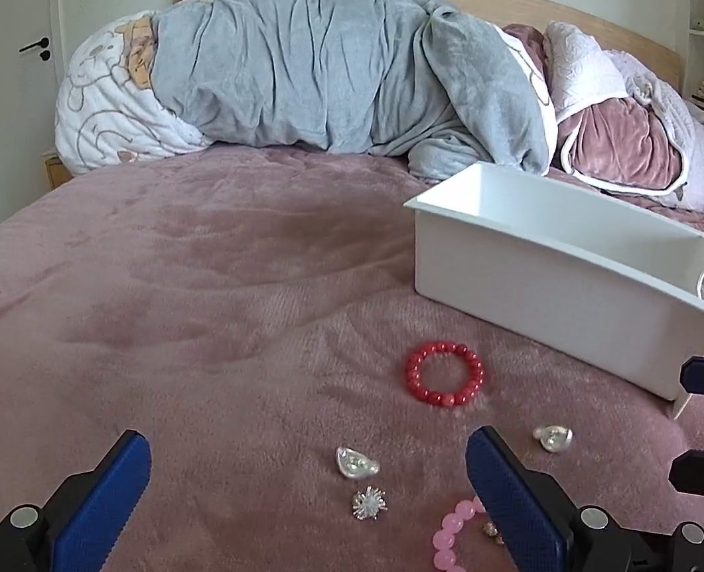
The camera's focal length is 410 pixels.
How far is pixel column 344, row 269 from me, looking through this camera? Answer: Approximately 0.445 metres.
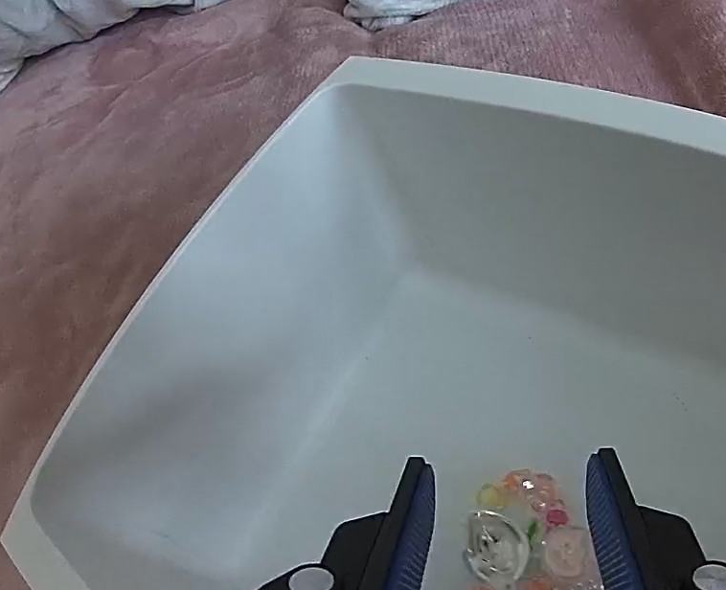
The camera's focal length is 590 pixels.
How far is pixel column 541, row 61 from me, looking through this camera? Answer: Approximately 0.307 metres.
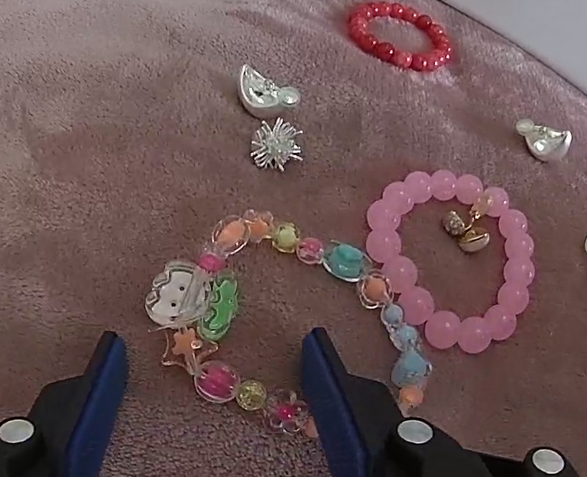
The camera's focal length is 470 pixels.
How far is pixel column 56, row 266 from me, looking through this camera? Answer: Approximately 0.125 metres.
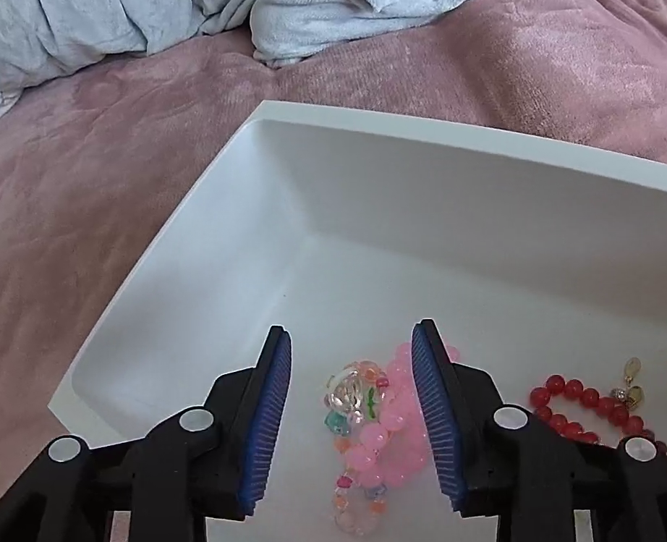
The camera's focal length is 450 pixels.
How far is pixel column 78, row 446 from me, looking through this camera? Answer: Approximately 0.071 metres.
